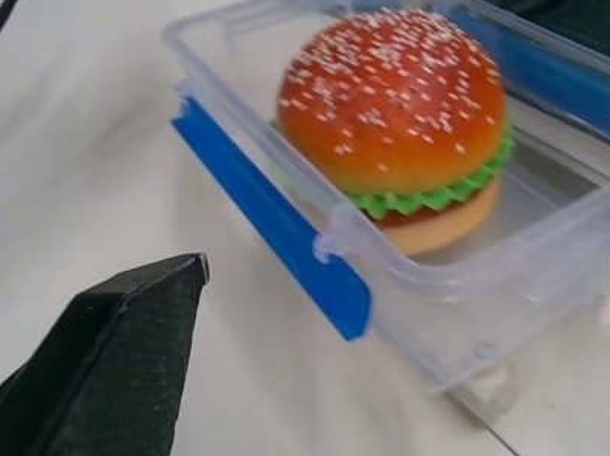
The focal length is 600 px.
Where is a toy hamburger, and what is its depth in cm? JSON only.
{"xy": [391, 101], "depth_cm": 21.7}
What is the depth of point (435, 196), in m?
0.227
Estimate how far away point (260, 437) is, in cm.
22.4
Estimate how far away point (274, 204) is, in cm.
21.6
